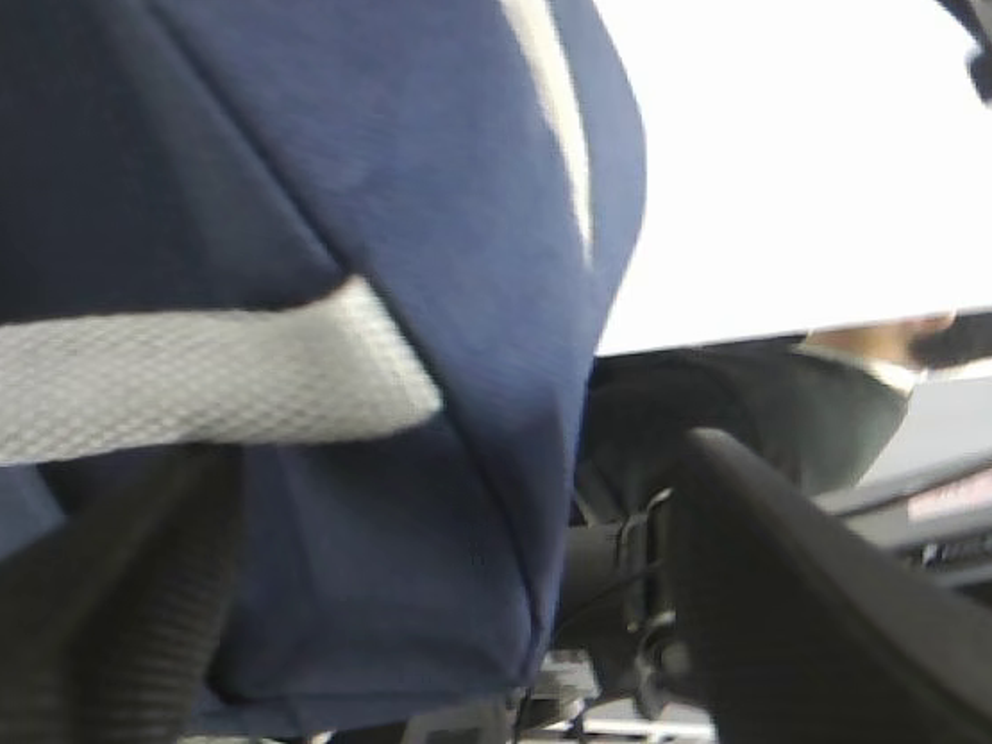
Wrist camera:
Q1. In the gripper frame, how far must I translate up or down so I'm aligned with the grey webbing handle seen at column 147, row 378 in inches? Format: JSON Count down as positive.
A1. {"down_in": -1.2}

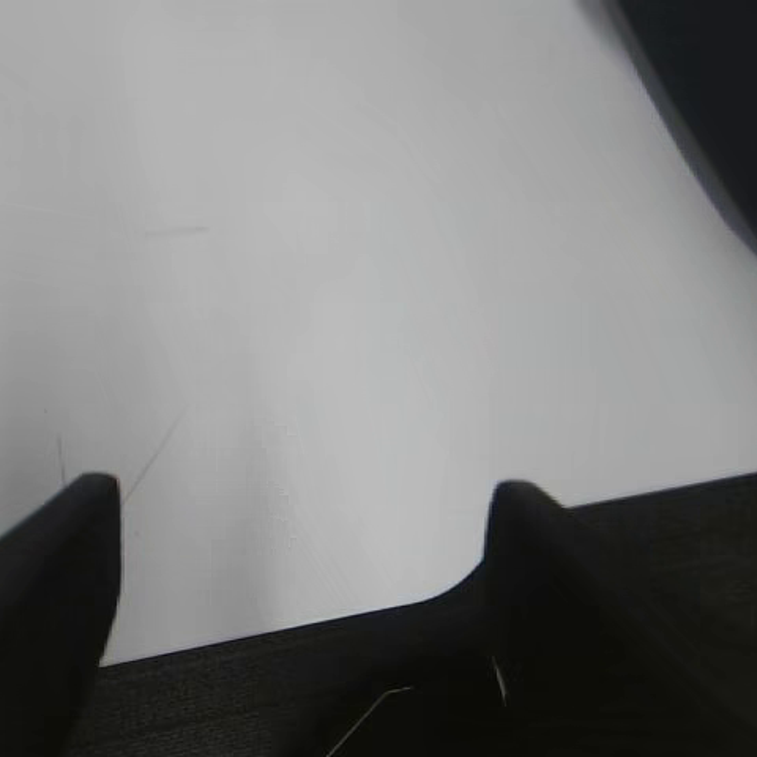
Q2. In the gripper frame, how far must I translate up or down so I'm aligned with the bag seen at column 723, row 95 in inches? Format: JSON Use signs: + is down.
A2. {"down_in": -2.2}

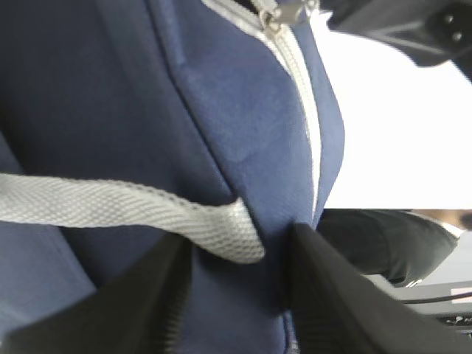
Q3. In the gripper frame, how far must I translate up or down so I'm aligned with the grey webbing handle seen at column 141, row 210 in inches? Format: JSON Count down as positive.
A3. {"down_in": -1.0}

